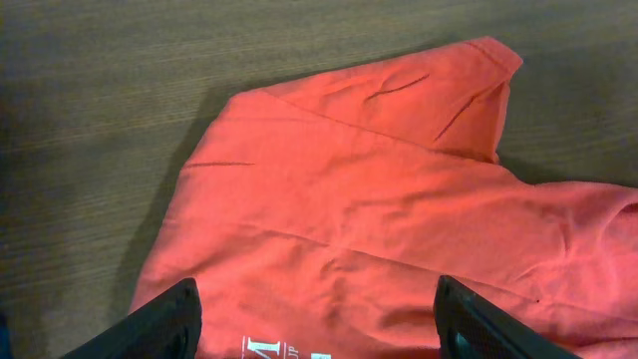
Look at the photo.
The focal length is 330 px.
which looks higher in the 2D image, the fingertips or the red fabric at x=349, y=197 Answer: In the 2D image, the red fabric at x=349, y=197 appears higher than the fingertips.
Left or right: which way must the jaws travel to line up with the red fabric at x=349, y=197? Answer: Pretty sure it's right.
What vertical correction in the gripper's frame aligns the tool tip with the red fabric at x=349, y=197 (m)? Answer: Move the gripper 0.053 metres down.
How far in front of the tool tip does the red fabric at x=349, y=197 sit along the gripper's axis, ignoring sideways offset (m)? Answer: I'd say 0.154 metres.
